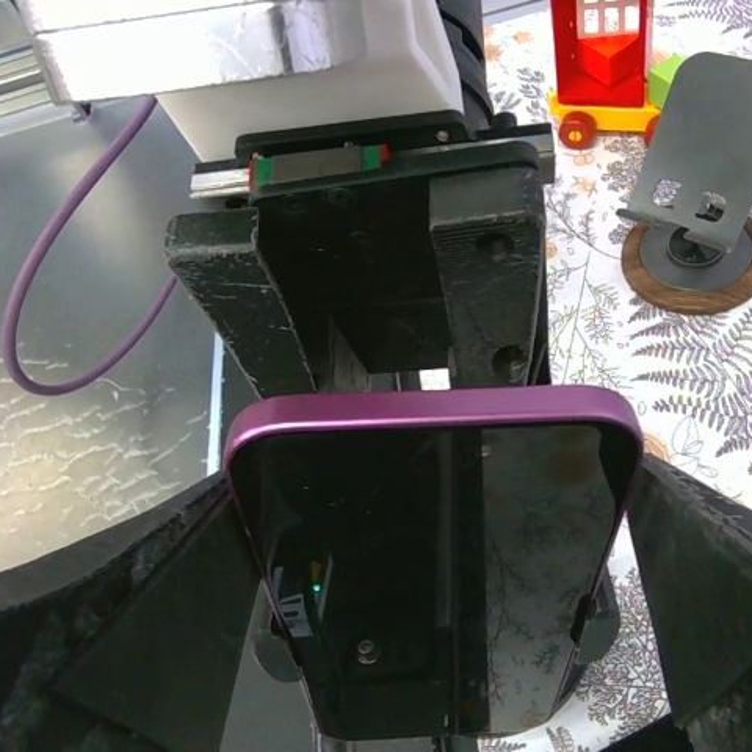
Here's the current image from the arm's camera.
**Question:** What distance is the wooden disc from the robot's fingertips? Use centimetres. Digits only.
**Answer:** 32.1

